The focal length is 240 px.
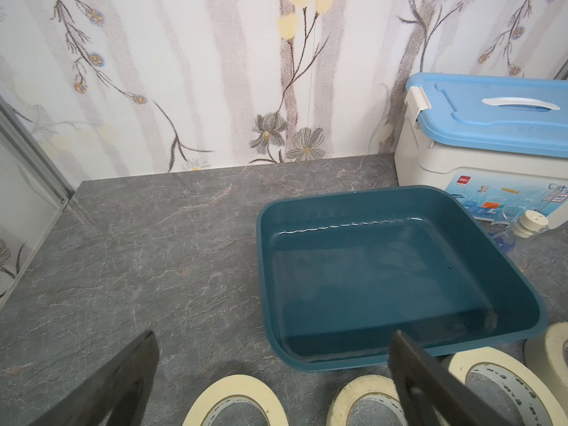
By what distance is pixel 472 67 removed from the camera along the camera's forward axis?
55.1 cm

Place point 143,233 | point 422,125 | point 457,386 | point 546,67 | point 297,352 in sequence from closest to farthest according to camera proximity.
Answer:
point 457,386 → point 297,352 → point 422,125 → point 143,233 → point 546,67

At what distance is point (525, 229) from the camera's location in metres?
0.356

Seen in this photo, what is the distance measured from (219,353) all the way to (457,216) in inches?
17.27

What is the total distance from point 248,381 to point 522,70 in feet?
2.707

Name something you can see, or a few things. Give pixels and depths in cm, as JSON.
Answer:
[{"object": "blue handled lid", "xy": [499, 121], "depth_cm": 38.4}, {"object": "dark teal storage box", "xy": [263, 228], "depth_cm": 39.6}]

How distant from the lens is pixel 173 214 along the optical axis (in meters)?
0.481

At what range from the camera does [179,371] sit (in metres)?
0.307

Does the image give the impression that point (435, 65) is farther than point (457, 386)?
Yes

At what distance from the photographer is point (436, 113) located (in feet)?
1.300

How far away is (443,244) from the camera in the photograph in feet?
1.454

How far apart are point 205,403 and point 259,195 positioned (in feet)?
1.161

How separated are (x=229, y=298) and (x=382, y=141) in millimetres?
523

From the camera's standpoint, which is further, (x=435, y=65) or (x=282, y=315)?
(x=435, y=65)

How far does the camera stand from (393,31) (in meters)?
0.474

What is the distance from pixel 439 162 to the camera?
1.337 ft

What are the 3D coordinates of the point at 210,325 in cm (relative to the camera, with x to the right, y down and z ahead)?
(-10.8, 15.5, 34.5)

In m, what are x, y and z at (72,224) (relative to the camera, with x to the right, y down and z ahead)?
(-0.430, 0.023, 0.458)
